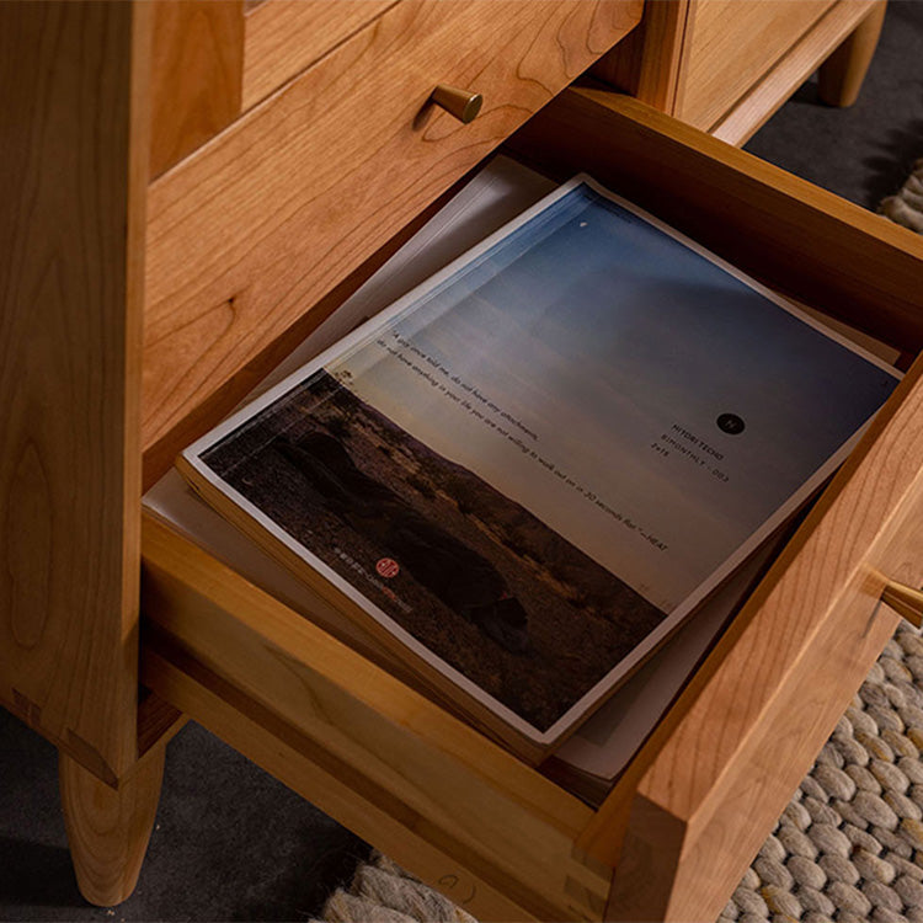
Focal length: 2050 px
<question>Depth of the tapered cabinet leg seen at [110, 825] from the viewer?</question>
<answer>~1078 millimetres</answer>
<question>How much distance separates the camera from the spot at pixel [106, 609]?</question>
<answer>~894 millimetres</answer>
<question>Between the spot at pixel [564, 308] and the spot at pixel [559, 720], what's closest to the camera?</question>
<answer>the spot at pixel [559, 720]</answer>
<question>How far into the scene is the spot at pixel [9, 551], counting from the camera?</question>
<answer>~936 millimetres</answer>
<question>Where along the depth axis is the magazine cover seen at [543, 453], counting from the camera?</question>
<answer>~1017 millimetres</answer>
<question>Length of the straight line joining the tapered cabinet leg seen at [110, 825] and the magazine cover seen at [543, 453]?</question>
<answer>~304 millimetres</answer>
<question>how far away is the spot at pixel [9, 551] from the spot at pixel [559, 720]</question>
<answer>~262 millimetres</answer>
